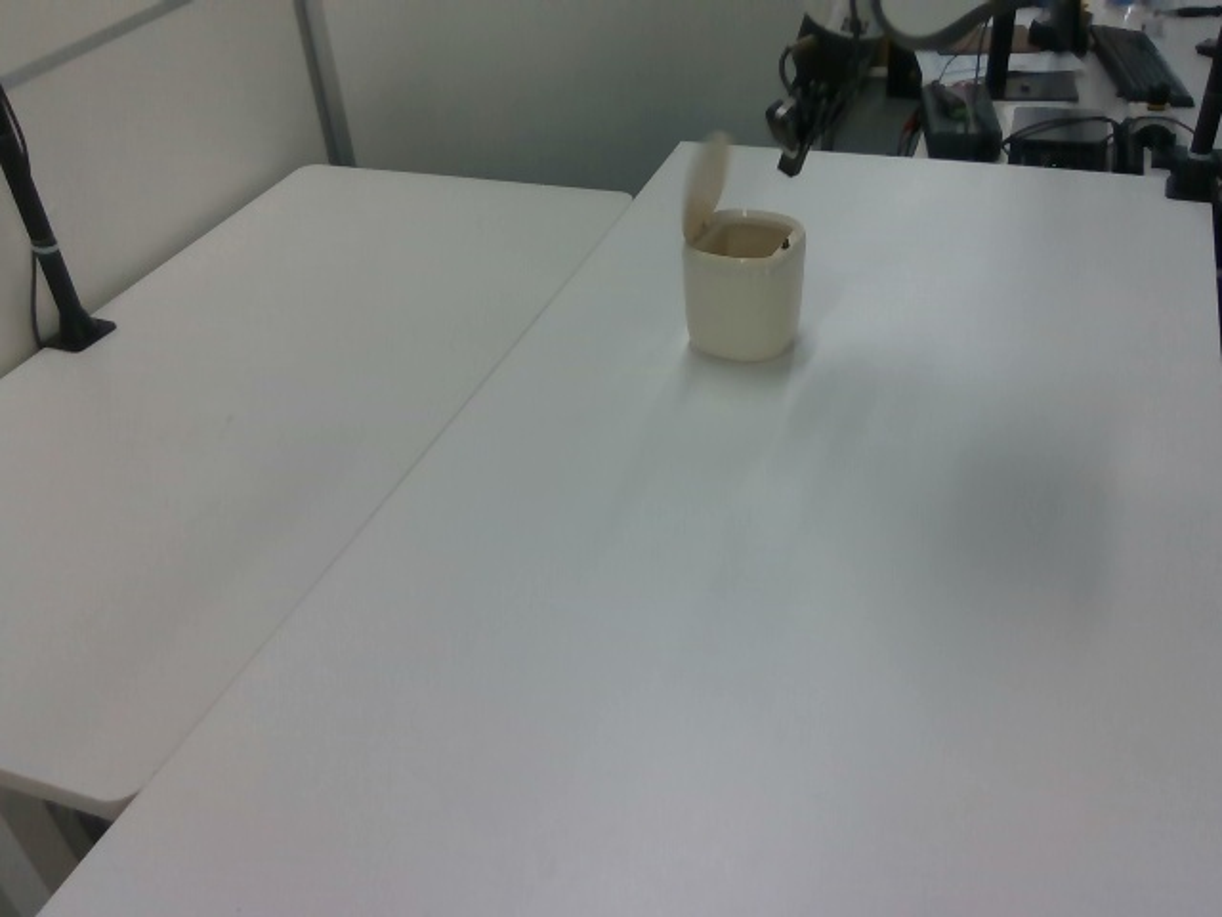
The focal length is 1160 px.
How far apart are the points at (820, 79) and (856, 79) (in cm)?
3.7
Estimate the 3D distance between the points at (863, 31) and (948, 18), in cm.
15.5
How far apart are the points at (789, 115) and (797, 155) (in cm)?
7.2
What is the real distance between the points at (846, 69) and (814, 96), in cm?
4.6
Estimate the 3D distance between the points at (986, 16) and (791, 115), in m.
0.259
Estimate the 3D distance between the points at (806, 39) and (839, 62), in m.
0.039
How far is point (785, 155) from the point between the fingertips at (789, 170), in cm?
2.8
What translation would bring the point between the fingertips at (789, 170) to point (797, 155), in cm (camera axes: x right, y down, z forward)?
0.4, -0.9, -2.8
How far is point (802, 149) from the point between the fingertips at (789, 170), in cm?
4.1
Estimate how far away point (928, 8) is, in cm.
94.0
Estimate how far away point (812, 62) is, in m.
1.126
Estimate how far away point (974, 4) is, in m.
0.930
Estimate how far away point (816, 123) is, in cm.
118.8
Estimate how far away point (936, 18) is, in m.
0.943
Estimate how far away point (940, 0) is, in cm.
93.3
